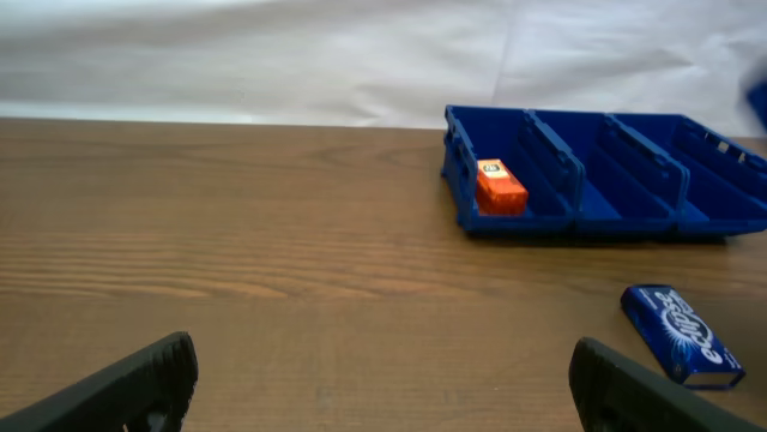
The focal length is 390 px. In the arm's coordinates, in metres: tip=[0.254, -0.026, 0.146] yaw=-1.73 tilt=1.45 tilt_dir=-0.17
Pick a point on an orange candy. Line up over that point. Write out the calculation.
Orange candy: at (500, 190)
Where the gripper would land: below the picture
Gap right in the picture ≈ 0.110 m
Gap up in the picture ≈ 0.274 m
Picture right, in the arm's axes = (cos(yaw), sin(yaw)) = (cos(-1.73), sin(-1.73)) = (-0.159, -0.987)
Picture up, in the arm's axes = (-sin(yaw), cos(yaw)) = (0.987, -0.159)
Move = gap right × picture right + gap up × picture up = 0.110 × (-0.159, -0.987) + 0.274 × (0.987, -0.159) = (0.253, -0.152) m
New position = tip + move = (0.254, -0.026) + (0.253, -0.152) = (0.507, -0.178) m
Length of the move = √(0.253² + (-0.152)²) = 0.295 m
Lined up before the move (within 0.02 m)? 0.295 ≥ 0.02, so no
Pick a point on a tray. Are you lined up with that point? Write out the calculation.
Tray: at (623, 221)
Where the gripper would land: below the picture
Gap right in the picture ≈ 0.229 m
Gap up in the picture ≈ 0.260 m
Picture right, in the arm's axes = (cos(yaw), sin(yaw)) = (cos(-1.73), sin(-1.73)) = (-0.159, -0.987)
Picture up, in the arm's axes = (-sin(yaw), cos(yaw)) = (0.987, -0.159)
Move = gap right × picture right + gap up × picture up = 0.229 × (-0.159, -0.987) + 0.260 × (0.987, -0.159) = (0.220, -0.267) m
New position = tip + move = (0.254, -0.026) + (0.220, -0.267) = (0.474, -0.293) m
Length of the move = √(0.220² + (-0.267)²) = 0.346 m
Lined up (within 0.02 m)? 0.346 ≥ 0.02, so no
